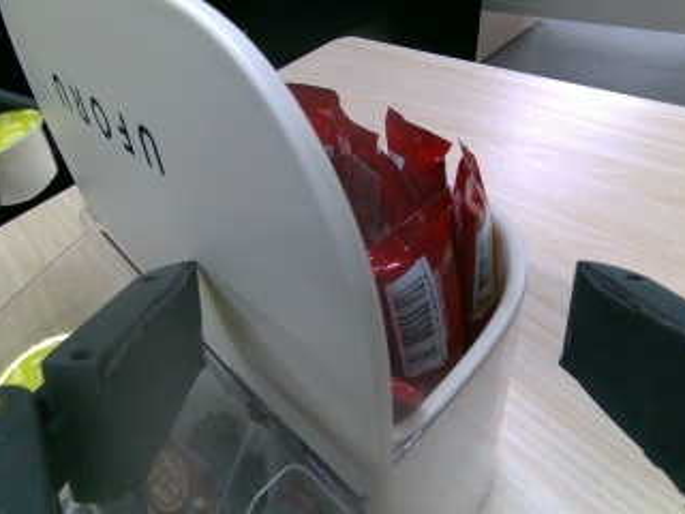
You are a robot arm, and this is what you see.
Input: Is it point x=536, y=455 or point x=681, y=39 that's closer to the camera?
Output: point x=536, y=455
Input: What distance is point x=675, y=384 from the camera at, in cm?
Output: roughly 6.9 centimetres
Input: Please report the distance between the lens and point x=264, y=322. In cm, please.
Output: roughly 9.0 centimetres
